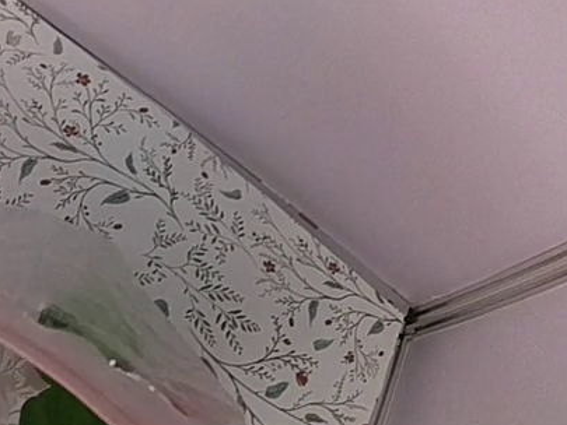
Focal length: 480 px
Please tell me the depth of the spot at pixel (374, 154) as seen from the camera. Use millimetres. Roughly is fine. Write numbers in words.
=> five hundred one millimetres
What is the depth value of the spot at pixel (269, 241)? Use millimetres. Roughly is fine. Write numbers in words.
=> five hundred thirty-eight millimetres
Estimate how far from the lens the spot at pixel (255, 263) is. Use millimetres. Roughly is fine. Write numbers in words.
=> five hundred fifteen millimetres
closer to camera: the spot at pixel (480, 94) or the spot at pixel (368, 361)?
=> the spot at pixel (480, 94)
